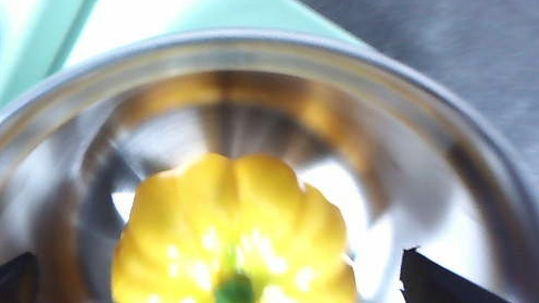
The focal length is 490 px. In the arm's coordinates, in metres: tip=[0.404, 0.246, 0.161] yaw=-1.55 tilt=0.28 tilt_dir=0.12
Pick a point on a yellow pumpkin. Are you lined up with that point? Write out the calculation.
Yellow pumpkin: pixel (230, 272)
Going straight down, the gripper lands at: (223, 249)
Offset right in the image ≈ 0.002 m
Offset up in the image ≈ -0.006 m
Image right, in the arm's axes = (cos(yaw), sin(yaw)) = (cos(-1.55), sin(-1.55)) = (0.021, -1.000)
Image up, in the arm's axes = (-sin(yaw), cos(yaw)) = (1.000, 0.021)
Move = offset right × image right + offset up × image up = 0.002 × (0.021, -1.000) + (-0.006) × (1.000, 0.021) = (-0.006, -0.002) m
New position = tip + move = (0.404, 0.246) + (-0.006, -0.002) = (0.398, 0.244) m
Length of the move = √((-0.006)² + (-0.002)²) = 0.006 m
Lined up (within 0.02 m)? 0.006 < 0.02, so yes
